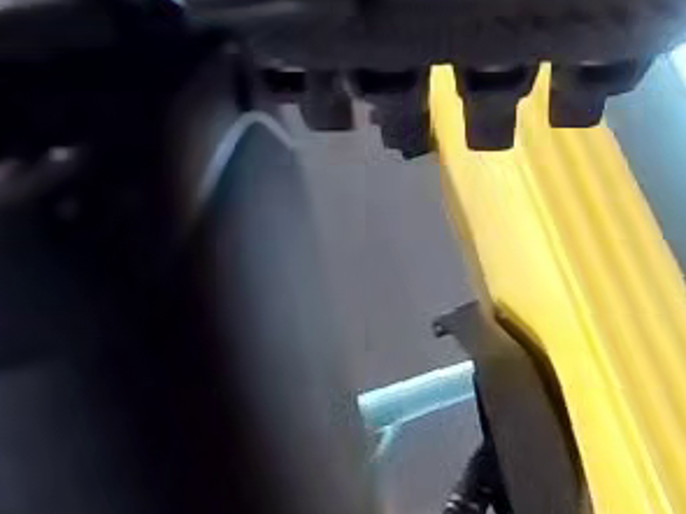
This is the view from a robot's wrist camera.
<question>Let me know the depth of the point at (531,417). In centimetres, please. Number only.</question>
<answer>40.2</answer>
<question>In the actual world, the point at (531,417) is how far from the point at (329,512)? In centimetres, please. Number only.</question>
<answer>35.9</answer>
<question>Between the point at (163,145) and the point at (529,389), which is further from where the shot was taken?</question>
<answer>point at (529,389)</answer>
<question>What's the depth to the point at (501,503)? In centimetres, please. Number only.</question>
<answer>42.0</answer>
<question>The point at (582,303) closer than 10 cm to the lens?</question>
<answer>No.</answer>
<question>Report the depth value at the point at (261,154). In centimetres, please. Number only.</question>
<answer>6.1</answer>
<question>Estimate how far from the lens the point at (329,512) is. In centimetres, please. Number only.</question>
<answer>6.6</answer>
